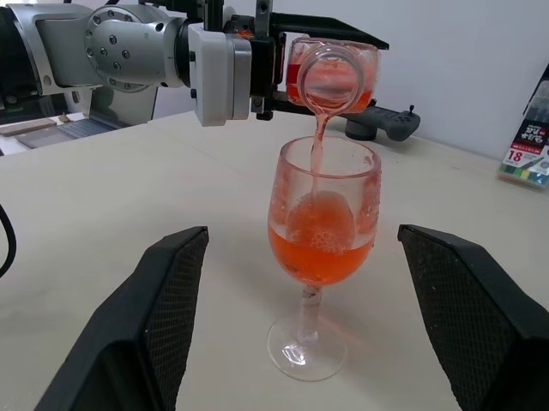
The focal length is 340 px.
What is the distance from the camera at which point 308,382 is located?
24.7cm

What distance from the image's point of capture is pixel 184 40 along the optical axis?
0.718 ft

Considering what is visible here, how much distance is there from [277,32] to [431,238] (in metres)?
0.177

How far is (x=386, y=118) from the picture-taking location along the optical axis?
0.625 metres

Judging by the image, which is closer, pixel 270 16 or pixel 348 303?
pixel 270 16

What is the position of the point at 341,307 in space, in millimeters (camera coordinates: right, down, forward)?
(65, 93, 306)

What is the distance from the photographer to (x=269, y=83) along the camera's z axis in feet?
0.721

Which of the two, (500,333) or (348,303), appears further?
(348,303)

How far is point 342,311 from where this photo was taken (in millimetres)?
303

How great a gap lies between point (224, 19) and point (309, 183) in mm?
122

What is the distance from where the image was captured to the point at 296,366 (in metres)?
0.258

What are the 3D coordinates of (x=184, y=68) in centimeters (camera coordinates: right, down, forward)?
(-5.8, -9.2, 22.6)

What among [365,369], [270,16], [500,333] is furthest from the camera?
[365,369]

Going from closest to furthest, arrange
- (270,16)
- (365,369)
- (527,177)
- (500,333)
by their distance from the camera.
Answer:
1. (500,333)
2. (270,16)
3. (365,369)
4. (527,177)

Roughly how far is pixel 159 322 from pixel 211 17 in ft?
0.608

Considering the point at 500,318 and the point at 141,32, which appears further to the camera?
the point at 141,32

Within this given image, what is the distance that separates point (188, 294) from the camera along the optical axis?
8.2 cm

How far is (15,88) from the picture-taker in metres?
0.230

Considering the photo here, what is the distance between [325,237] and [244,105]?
0.287 ft

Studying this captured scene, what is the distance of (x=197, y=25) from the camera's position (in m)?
0.202

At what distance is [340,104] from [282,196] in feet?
0.218

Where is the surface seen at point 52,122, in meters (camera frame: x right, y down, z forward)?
(-0.745, -0.284, 1.142)
